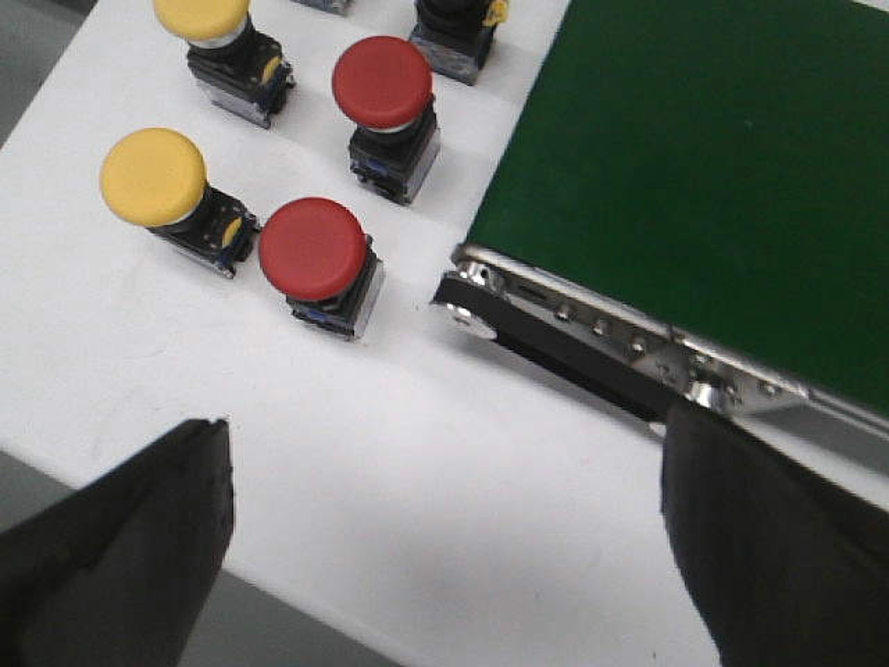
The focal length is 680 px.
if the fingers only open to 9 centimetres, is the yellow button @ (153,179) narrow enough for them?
yes
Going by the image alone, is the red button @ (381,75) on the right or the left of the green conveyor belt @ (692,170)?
left
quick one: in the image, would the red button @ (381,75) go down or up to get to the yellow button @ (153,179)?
down
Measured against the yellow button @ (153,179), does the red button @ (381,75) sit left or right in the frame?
right
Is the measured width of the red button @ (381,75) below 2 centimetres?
no
